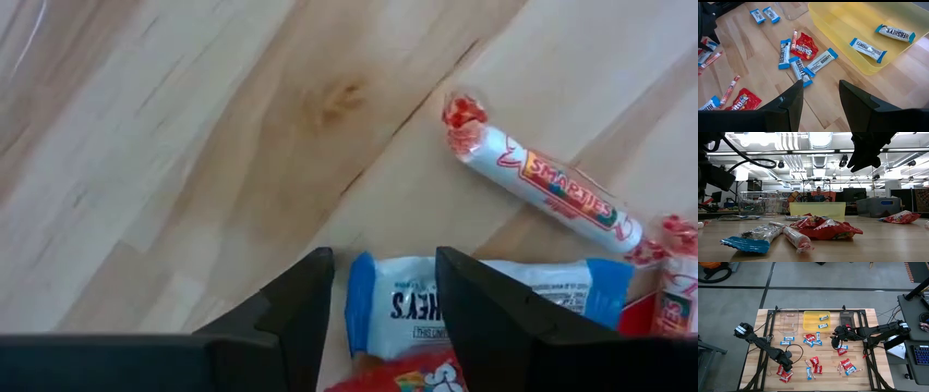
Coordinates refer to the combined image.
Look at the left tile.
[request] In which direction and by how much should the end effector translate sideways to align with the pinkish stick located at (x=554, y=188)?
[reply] 1.7 inches right to line up with the pinkish stick located at (x=554, y=188).
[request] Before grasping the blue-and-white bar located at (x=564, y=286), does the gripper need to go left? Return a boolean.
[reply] false
